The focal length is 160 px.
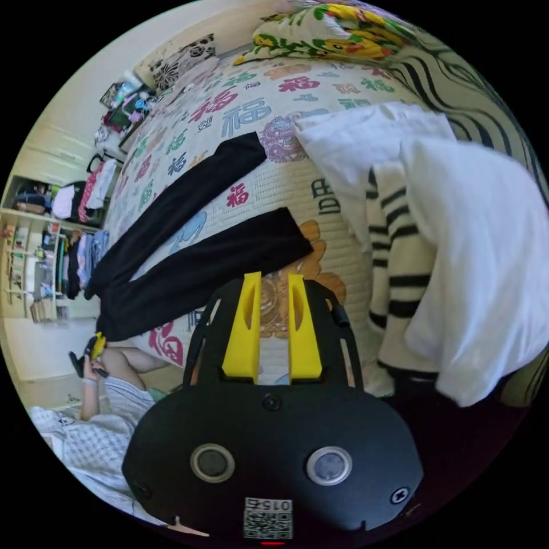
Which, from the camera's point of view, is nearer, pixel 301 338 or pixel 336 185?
pixel 301 338

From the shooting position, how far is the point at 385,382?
6.73 inches

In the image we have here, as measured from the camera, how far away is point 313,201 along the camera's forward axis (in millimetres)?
208

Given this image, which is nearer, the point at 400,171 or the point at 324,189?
the point at 400,171

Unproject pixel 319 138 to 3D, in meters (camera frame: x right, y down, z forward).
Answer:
(0.038, -0.121, 0.106)

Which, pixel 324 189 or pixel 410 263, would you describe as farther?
pixel 324 189

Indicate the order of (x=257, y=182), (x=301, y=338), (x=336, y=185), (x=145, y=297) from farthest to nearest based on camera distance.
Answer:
(x=145, y=297), (x=257, y=182), (x=336, y=185), (x=301, y=338)

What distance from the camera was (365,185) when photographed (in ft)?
0.383

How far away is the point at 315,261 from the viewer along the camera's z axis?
0.665 feet

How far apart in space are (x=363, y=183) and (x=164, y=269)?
345 millimetres

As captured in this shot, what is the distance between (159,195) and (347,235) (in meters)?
0.419

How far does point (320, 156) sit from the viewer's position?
0.118 m

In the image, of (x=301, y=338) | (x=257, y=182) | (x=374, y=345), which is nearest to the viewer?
(x=301, y=338)

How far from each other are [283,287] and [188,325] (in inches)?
7.86

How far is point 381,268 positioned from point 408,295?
0.035 meters

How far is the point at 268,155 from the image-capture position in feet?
0.759

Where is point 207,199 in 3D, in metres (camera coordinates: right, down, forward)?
(-0.124, -0.143, 0.261)

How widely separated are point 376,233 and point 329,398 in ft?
0.409

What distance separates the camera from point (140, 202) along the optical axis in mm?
375

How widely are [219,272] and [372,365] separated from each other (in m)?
0.259

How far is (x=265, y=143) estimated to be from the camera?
23.6 centimetres

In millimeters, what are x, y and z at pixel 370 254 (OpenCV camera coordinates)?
(121, -31, 185)

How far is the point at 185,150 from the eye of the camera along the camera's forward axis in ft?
1.026
